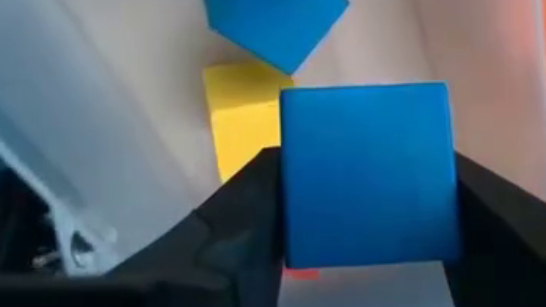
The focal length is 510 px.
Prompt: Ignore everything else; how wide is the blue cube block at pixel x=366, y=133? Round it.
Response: Approximately 1 inch.

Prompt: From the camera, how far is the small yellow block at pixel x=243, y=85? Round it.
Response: Approximately 7 inches.

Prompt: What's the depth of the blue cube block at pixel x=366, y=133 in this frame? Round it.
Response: Approximately 3 inches.

